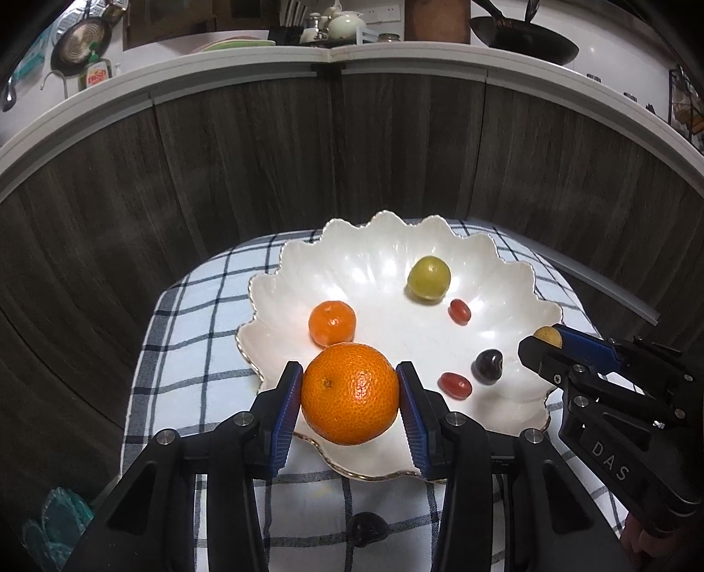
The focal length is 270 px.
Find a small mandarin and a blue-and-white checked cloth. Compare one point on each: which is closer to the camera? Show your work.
Small mandarin: at (331, 322), depth ≈ 23.7 cm
Blue-and-white checked cloth: at (198, 334), depth ≈ 27.0 cm
Compare the depths: 23.7 < 27.0
Closer to the camera: small mandarin
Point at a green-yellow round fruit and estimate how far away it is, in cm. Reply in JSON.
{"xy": [428, 278], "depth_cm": 26.8}
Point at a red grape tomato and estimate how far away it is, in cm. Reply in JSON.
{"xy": [460, 311], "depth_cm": 26.4}
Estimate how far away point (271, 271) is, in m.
0.34
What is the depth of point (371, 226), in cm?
31.0
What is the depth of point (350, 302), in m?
0.29
